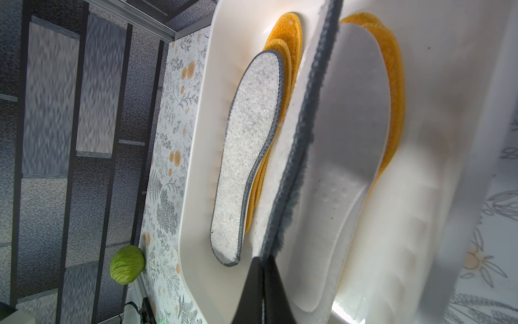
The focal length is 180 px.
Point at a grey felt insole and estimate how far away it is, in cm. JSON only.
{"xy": [254, 112], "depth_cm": 21.3}
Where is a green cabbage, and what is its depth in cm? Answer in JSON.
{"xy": [126, 265], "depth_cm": 53.4}
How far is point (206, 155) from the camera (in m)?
0.26
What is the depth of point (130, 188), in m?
0.64
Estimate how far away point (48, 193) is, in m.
0.50
